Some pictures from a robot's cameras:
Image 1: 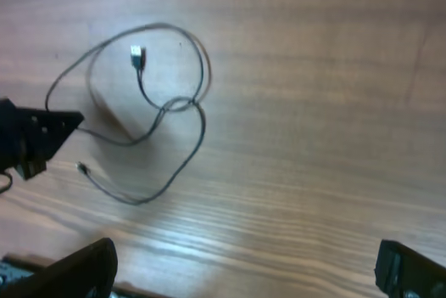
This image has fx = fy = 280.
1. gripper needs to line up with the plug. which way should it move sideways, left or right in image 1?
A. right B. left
B
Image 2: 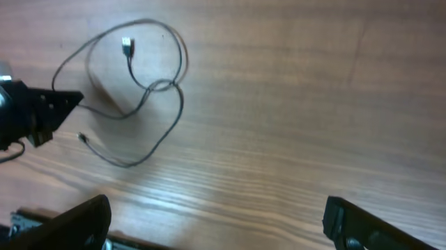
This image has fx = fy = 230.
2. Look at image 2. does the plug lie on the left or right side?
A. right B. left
B
